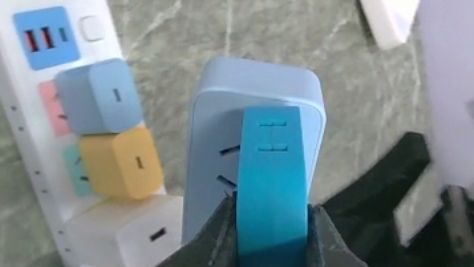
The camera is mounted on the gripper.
**Question:** Where in the image can you see a pale blue slab?
**Answer:** (214, 125)

**Question:** Locate a flat bright blue plug with one point.
**Answer:** (274, 229)

**Question:** Where in the image do you see a white plug, and how far from the camera (in m)?
**Answer:** (130, 235), 0.296 m

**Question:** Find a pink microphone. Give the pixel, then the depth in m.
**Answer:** not in this picture

